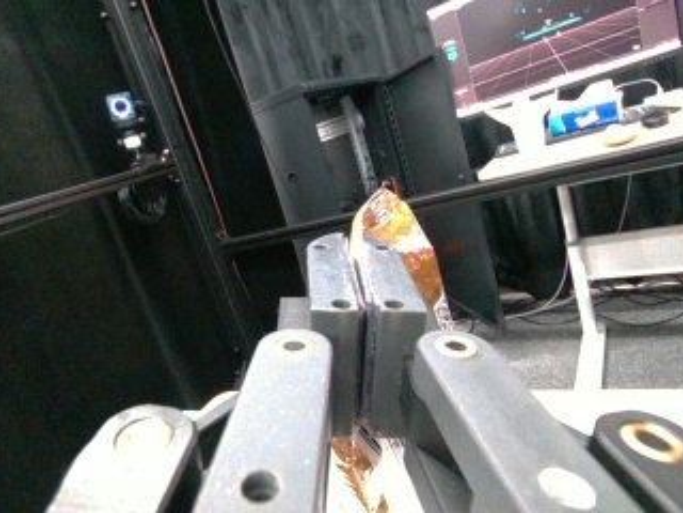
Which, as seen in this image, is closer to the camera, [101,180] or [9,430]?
[9,430]

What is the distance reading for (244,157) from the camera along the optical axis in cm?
145.4

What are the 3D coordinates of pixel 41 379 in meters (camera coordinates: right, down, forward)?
(-0.749, 0.307, 1.097)

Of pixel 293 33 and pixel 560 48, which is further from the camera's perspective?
pixel 293 33

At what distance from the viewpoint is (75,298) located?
47.03 inches

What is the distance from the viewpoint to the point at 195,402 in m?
1.502

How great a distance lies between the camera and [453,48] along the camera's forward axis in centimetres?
146.8

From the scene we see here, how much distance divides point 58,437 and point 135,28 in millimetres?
1158

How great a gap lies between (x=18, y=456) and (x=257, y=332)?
77.9 centimetres

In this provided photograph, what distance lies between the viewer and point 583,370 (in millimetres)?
1528

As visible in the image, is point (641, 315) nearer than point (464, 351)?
No

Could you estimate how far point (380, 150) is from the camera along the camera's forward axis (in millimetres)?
2081

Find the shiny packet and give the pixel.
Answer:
[400,242]

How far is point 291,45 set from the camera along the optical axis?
2.189 meters

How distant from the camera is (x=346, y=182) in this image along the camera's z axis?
213.4 cm

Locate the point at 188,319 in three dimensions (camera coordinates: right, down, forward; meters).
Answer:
(-0.507, 0.209, 1.503)

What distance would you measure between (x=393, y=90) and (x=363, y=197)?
47.9 centimetres

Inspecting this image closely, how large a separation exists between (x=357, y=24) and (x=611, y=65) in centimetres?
108.4
